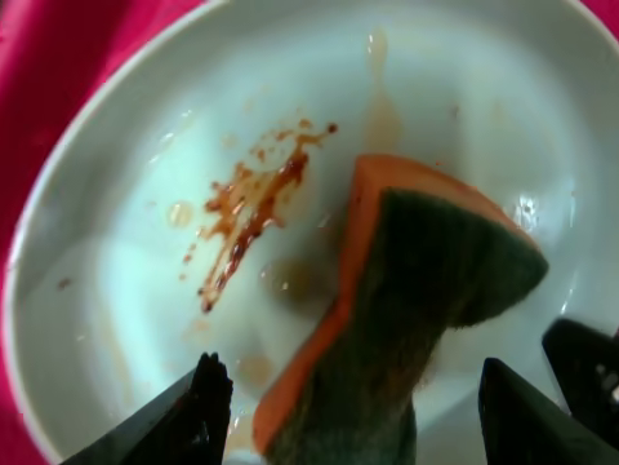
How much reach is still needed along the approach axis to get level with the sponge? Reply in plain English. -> About 1.7 centimeters.
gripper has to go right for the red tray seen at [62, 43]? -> No.
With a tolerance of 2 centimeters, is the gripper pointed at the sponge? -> No.
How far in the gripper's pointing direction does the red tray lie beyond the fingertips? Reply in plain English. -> It's 2.0 centimeters.
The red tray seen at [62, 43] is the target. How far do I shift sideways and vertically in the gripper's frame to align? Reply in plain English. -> Move the gripper 5.7 centimeters left and 7.0 centimeters up.
